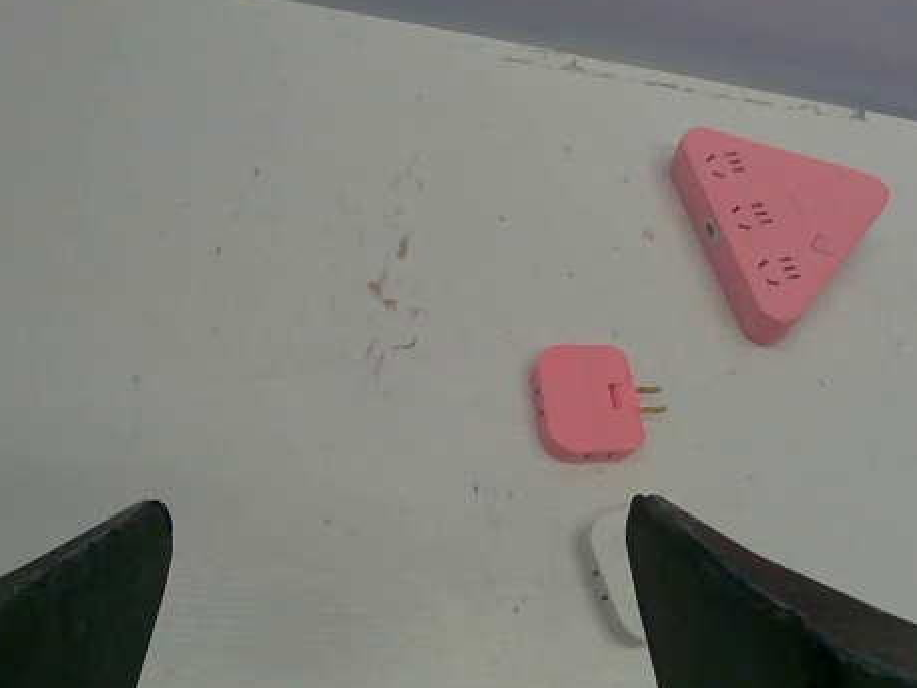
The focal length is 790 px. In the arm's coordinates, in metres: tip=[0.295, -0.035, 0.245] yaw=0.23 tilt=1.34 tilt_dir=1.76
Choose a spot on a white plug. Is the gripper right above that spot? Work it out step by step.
White plug: at (613, 578)
Spot straight below the gripper: (339, 678)
Error right in the image ≈ 0.130 m
Error up in the image ≈ 0.046 m
Image right, in the arm's axes = (cos(yaw), sin(yaw)) = (cos(0.23), sin(0.23)) = (0.974, 0.228)
Image up, in the arm's axes = (-sin(yaw), cos(yaw)) = (-0.228, 0.974)
Move = error right * image right + error up * image up = 0.130 * (0.974, 0.228) + 0.046 * (-0.228, 0.974) = (0.116, 0.074) m
Goal = tip + move = (0.295, -0.035) + (0.116, 0.074) = (0.411, 0.039) m
Length of the move = sqrt(0.116^2 + 0.074^2) = 0.138 m
Lined up (within 0.02 m)? 0.138 >= 0.02, so no
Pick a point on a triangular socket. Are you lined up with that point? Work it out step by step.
Triangular socket: at (777, 235)
Spot straight below the gripper: (339, 678)
Error right in the image ≈ 0.252 m
Error up in the image ≈ 0.254 m
Image right, in the arm's axes = (cos(yaw), sin(yaw)) = (cos(0.23), sin(0.23)) = (0.974, 0.228)
Image up, in the arm's axes = (-sin(yaw), cos(yaw)) = (-0.228, 0.974)
Move = error right * image right + error up * image up = 0.252 * (0.974, 0.228) + 0.254 * (-0.228, 0.974) = (0.188, 0.305) m
Goal = tip + move = (0.295, -0.035) + (0.188, 0.305) = (0.483, 0.270) m
Length of the move = sqrt(0.188^2 + 0.305^2) = 0.358 m
Lined up (within 0.02 m)? 0.358 >= 0.02, so no
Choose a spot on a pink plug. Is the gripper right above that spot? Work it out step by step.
Pink plug: at (590, 402)
Spot straight below the gripper: (339, 678)
Error right in the image ≈ 0.126 m
Error up in the image ≈ 0.141 m
Image right, in the arm's axes = (cos(yaw), sin(yaw)) = (cos(0.23), sin(0.23)) = (0.974, 0.228)
Image up, in the arm's axes = (-sin(yaw), cos(yaw)) = (-0.228, 0.974)
Move = error right * image right + error up * image up = 0.126 * (0.974, 0.228) + 0.141 * (-0.228, 0.974) = (0.091, 0.166) m
Goal = tip + move = (0.295, -0.035) + (0.091, 0.166) = (0.386, 0.131) m
Length of the move = sqrt(0.091^2 + 0.166^2) = 0.189 m
Lined up (within 0.02 m)? 0.189 >= 0.02, so no
